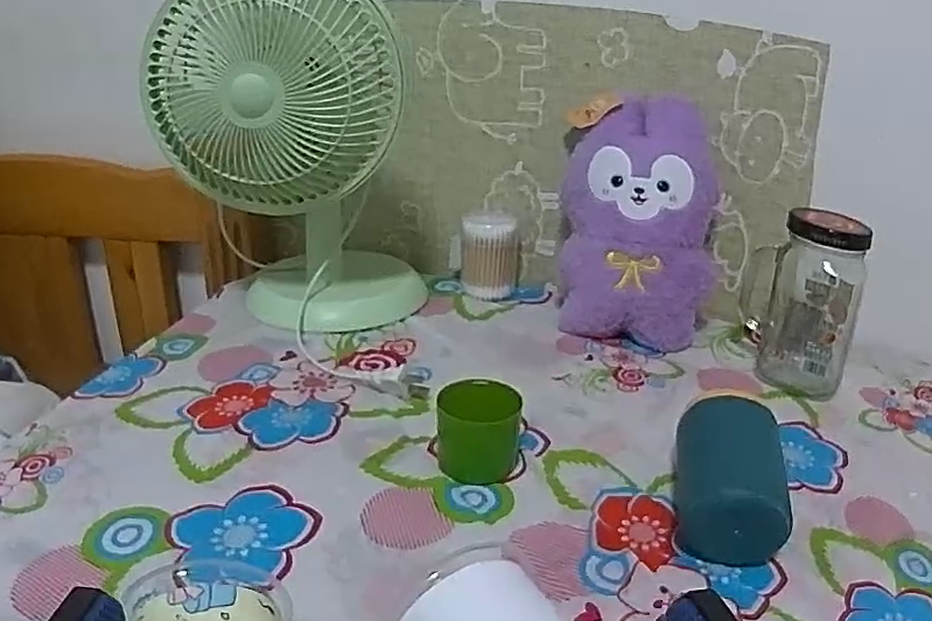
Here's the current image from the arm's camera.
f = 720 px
Input: If a scanner moves across this frame right to left, which of the purple plush toy or the small green cup @ (478, 412) gets scanned earlier?
Output: the purple plush toy
Input: At the same distance, could all of the small green cup @ (478, 412) be captured in a frame sized to just contain the purple plush toy?
Output: yes
Input: Picture a shutter sliding down over the image from the top. Which gets covered first: the green desk fan or the dark teal cup @ (731, 471)?
Output: the green desk fan
Input: After mirroring the image left-to-right, is the purple plush toy on the left or right side?
Output: left
Input: Suppose the frame gets spun around a half turn. Would the green desk fan then be to the left or right of the dark teal cup @ (731, 471)?
Output: right
Input: To push the dark teal cup @ (731, 471) off the nearer of the photo's left and right edges, which side of it do I poke, right or left?
Output: left
